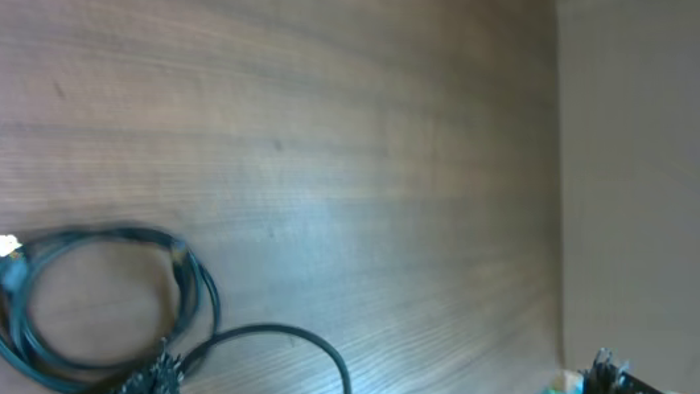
1. gripper has to go left to reach the white connector @ x=5, y=246?
yes
2. which way to nudge the arm for the coil @ x=82, y=299, left or right
left
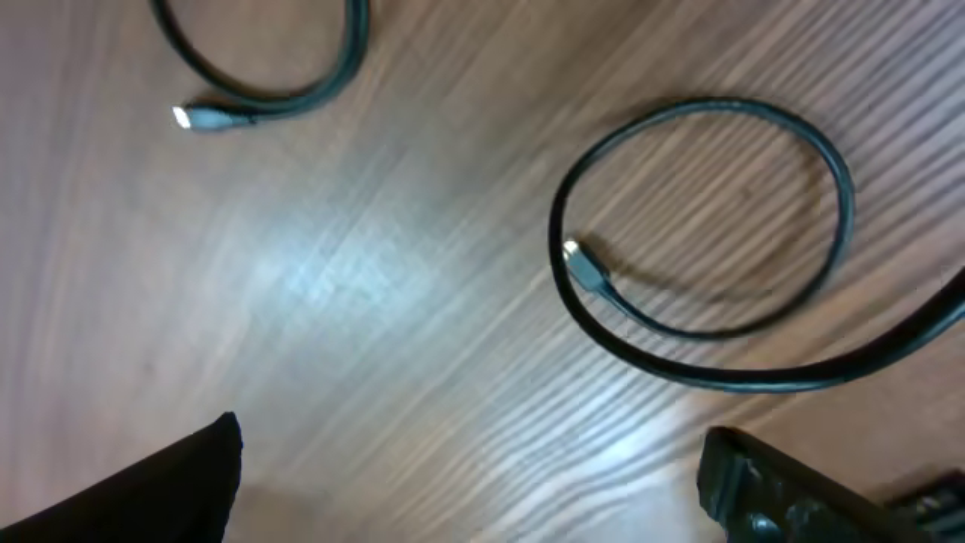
3. gripper has to go left to reach the small plug @ x=578, y=260?
no
